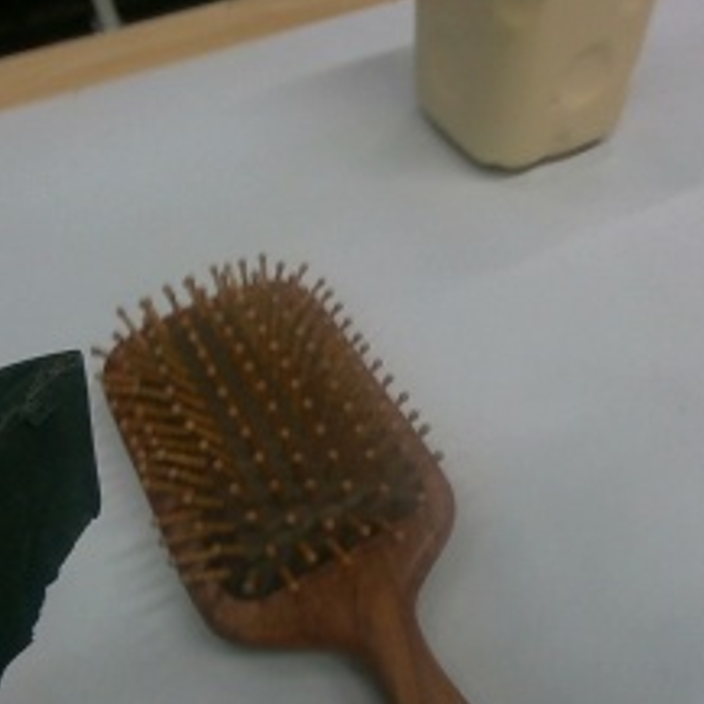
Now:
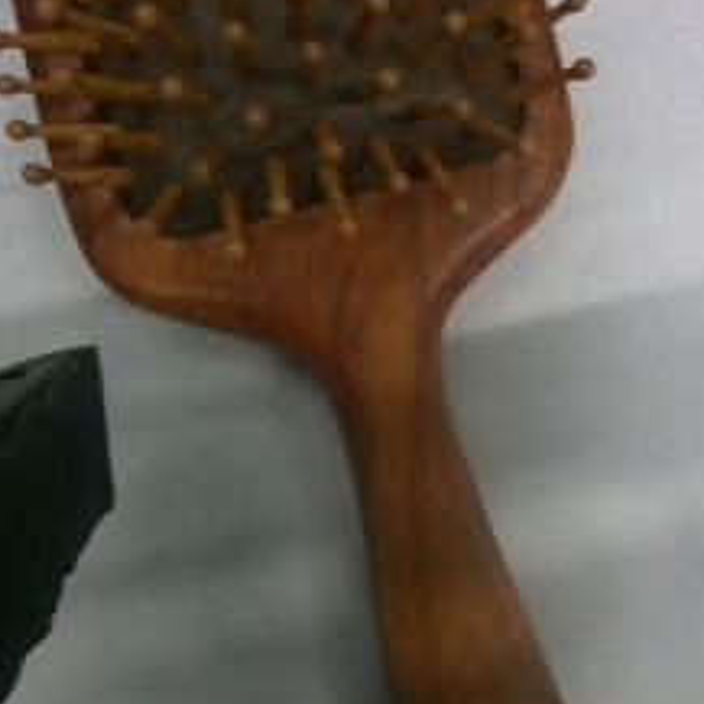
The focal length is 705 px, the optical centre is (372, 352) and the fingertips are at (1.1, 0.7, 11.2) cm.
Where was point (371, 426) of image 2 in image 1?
[390, 675]
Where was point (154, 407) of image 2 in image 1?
out of view
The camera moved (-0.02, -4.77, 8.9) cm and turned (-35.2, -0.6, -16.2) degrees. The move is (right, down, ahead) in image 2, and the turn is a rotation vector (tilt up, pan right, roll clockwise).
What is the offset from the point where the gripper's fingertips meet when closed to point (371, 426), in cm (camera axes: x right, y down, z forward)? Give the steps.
In image 1: (390, 675)
Lens distortion: small
With the camera's turn undone = (390, 675) rotated by (35.2, 0.6, 16.2) degrees = (372, 220)
Parallax in y = 220 − 426 = -206 px
Pixels from centre = 220 − 352 = -132 px
Depth = (focal length × move down − pixels from centre × move ahead) ÷ parallax = (705 × (-4.77) − (-132) × 8.9) ÷ (-206) = (-3362.85 − (-1174.8)) ÷ (-206) = -2188.05 ÷ (-206) = 10.6 cm
Right of the camera = (x − centre x) × depth ÷ focal length = (371 − 372) × 10.6 ÷ 705 = 0.0 cm
Down from the camera = (y − centre y) × depth ÷ focal length = (426 − 352) × 10.6 ÷ 705 = 1.1 cm
From the fingertips = (right, down, depth) − fingertips = (0.0, 1.1, 10.6) − (1.1, 0.7, 11.2) = (-1.1, 0.4, -0.6) cm
Between the fingers? yes
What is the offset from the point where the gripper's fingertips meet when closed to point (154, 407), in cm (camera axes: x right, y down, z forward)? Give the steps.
In image 1: out of view, so can't triangulate
Depth ≈ 12.2 cm
Right of the camera = (x − centre x) × depth ÷ focal length = (154 − 372) × 12.2 ÷ 705 = -3.8 cm
Down from the camera = (y − centre y) × depth ÷ focal length = (407 − 352) × 12.2 ÷ 705 = 1.0 cm
From the fingertips = (right, down, depth) − fingertips = (-3.8, 1.0, 12.2) − (1.1, 0.7, 11.2) = (-4.9, 0.3, 1.0) cm
Between the fingers? maybe
